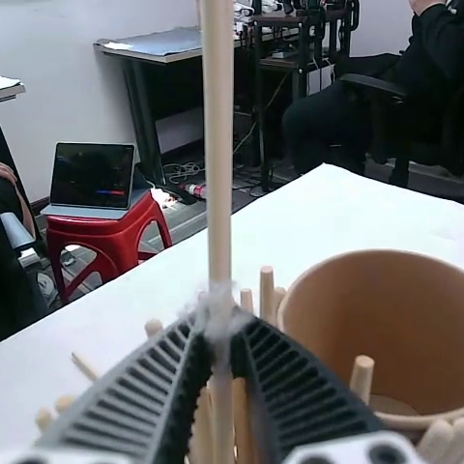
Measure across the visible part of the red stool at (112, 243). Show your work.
True size ~ 38.5 cm
Edge pixels: (51, 262), (167, 228)
Size in the image = sqrt((167 - 51)**2 + (262 - 228)**2) = 121 px
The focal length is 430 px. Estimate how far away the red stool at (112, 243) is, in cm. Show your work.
Depth = focal length * true size / size in the image = 430 * 38.5 / 121 = 136.8 cm
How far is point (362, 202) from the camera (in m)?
0.583
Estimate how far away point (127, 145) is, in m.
1.315
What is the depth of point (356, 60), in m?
2.116
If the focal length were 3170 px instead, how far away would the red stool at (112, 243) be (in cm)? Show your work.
Depth = focal length * true size / size in the image = 3170 * 38.5 / 121 = 1008.6 cm
